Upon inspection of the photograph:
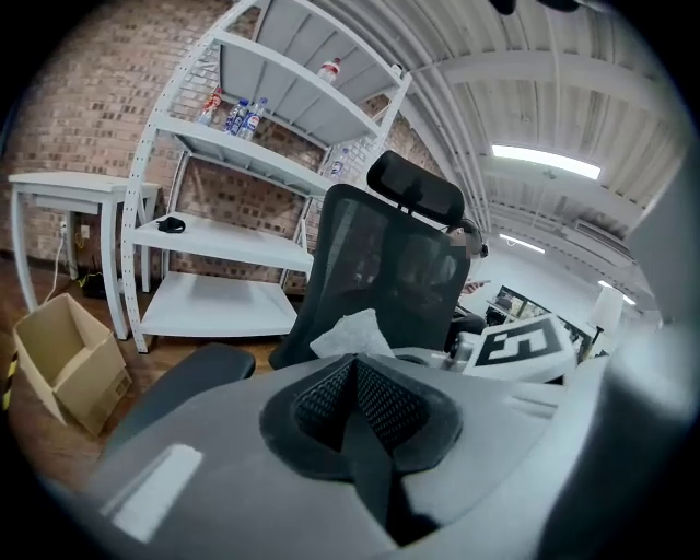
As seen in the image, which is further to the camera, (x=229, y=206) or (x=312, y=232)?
(x=312, y=232)

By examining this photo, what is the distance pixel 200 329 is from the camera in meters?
0.624

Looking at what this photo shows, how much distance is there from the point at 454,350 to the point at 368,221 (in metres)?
0.395

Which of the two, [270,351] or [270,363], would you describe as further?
[270,351]

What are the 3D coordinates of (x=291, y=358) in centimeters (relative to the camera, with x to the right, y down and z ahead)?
(-14.3, 20.1, 36.3)

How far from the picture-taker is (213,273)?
1075 mm

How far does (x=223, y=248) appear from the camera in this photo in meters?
0.580

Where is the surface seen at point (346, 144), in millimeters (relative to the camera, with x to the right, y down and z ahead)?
(-32, -964, 1026)

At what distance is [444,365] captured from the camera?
0.395ft

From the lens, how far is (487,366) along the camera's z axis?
69mm

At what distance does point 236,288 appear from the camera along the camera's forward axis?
1085mm

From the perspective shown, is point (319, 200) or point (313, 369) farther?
point (319, 200)

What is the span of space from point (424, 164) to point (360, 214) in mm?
2329

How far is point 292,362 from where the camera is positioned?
1.198 ft

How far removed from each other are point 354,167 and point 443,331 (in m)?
1.593

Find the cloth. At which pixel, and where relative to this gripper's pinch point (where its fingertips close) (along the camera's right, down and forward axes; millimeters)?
(350, 334), offset (-8, 5, 50)

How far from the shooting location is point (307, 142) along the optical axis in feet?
3.517

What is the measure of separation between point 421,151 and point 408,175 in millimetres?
2047
